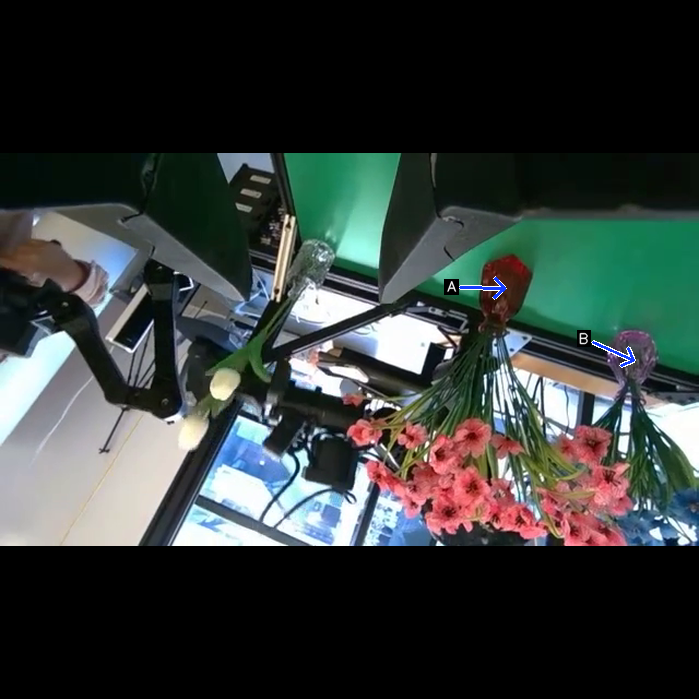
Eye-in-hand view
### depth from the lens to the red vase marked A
485 millimetres

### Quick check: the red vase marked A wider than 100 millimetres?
No

